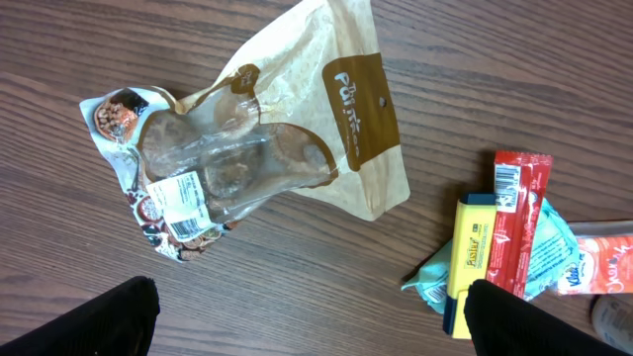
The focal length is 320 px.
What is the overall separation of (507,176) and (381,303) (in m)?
0.146

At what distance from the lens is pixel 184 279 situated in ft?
0.899

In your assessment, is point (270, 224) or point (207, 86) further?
point (270, 224)

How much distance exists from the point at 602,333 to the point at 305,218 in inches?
10.63

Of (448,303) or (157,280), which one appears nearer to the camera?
(448,303)

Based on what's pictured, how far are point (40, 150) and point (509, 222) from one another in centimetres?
35.4

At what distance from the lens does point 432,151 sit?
0.809ft

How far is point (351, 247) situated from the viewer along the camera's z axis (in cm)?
26.6

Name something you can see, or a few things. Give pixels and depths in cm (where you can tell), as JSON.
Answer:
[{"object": "white barcode label", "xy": [178, 198], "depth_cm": 22.2}, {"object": "yellow box", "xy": [473, 258], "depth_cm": 22.7}, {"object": "brown paper pouch", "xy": [345, 129], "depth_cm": 20.3}, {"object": "teal packet", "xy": [544, 258], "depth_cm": 22.9}, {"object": "clear snack packet", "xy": [214, 173]}, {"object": "red sachet", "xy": [514, 218], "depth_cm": 22.1}]

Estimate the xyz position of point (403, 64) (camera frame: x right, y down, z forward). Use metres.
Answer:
(0.065, -0.081, 0.231)

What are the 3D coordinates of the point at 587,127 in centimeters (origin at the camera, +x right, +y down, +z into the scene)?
(20.8, -3.8, 24.1)

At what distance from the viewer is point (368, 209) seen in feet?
0.737

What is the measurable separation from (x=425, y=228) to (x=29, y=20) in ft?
1.088

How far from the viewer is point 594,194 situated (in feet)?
0.834

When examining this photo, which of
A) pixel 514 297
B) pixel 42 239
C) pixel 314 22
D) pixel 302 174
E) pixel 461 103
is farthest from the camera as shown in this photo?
pixel 42 239

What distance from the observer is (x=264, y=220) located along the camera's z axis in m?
0.260

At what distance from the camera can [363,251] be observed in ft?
0.877

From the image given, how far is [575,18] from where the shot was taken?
0.731 ft
